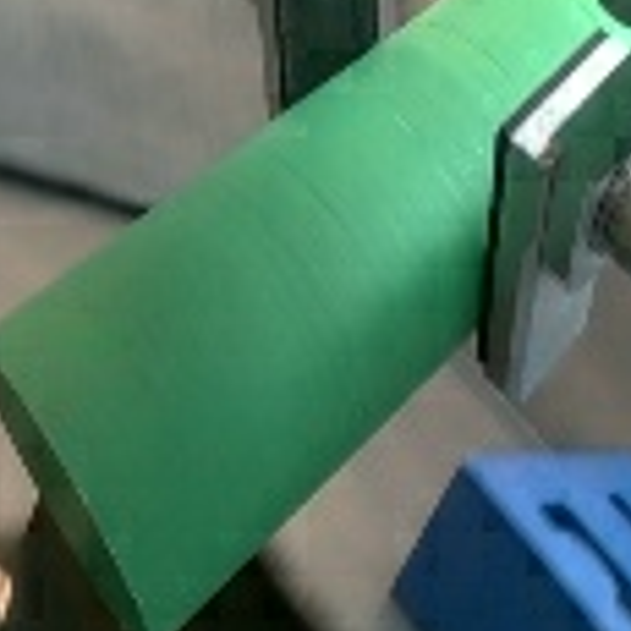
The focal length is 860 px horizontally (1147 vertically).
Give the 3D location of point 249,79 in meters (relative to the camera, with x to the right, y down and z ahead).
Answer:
(-0.038, -0.103, 0.516)

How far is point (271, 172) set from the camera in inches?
4.62

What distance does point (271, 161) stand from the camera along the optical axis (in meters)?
0.119

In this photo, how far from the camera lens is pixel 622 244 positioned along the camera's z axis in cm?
11.5

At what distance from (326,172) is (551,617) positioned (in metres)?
0.205

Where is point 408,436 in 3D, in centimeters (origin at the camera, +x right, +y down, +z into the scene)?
(4.9, 4.8, 44.3)

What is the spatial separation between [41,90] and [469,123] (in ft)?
1.023

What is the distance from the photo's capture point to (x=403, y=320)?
117 millimetres

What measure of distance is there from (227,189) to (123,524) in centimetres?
3.7

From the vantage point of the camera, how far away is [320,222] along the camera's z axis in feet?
0.371

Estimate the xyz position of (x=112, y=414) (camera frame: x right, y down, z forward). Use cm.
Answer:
(-2.3, 0.9, 10.1)

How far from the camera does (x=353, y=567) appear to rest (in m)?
0.320

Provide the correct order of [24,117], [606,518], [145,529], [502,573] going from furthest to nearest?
[24,117]
[606,518]
[502,573]
[145,529]

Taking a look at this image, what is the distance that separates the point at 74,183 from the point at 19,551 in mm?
212

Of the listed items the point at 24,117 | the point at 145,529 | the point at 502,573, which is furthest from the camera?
the point at 24,117

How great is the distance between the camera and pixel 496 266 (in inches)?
4.79

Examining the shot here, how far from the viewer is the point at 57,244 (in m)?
0.367

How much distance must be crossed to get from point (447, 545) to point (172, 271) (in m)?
0.222

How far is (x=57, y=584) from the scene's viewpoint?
0.707 ft

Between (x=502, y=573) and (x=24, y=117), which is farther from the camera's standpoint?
(x=24, y=117)

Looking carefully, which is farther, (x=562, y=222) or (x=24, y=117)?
(x=24, y=117)

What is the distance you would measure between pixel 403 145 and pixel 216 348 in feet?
0.115

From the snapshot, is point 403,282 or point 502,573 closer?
point 403,282
